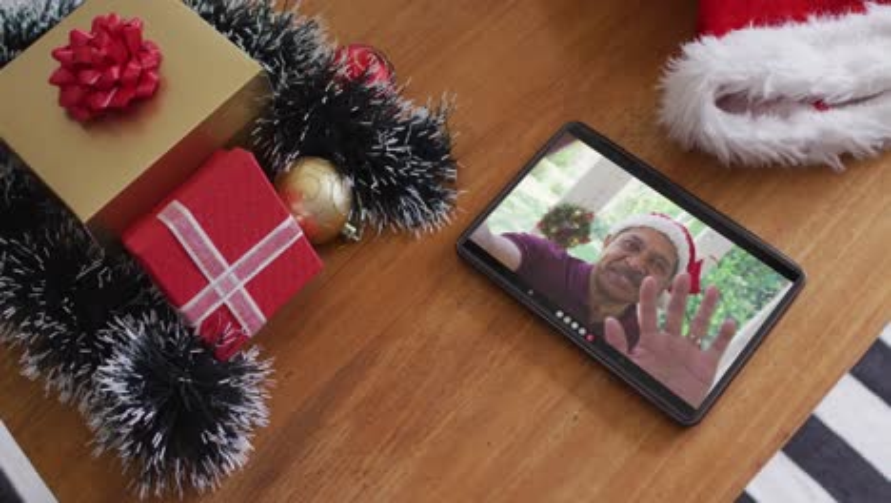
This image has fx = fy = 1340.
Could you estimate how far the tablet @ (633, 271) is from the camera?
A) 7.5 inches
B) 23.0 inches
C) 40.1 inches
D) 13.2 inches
C
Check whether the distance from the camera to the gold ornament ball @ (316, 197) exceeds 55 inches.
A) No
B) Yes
A
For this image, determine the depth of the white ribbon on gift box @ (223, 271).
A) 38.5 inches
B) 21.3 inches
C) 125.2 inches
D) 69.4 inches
A
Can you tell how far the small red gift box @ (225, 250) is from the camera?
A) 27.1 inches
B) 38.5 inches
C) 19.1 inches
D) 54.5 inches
B
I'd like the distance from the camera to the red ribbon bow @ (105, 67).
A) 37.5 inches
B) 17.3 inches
A
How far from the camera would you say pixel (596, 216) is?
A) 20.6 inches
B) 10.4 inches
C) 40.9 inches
C
